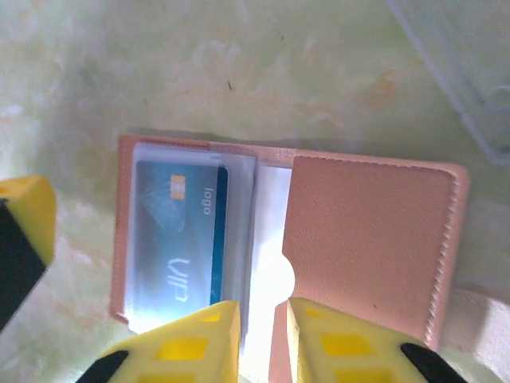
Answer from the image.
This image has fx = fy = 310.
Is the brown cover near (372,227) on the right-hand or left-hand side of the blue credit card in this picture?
Right
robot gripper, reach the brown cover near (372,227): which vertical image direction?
Up
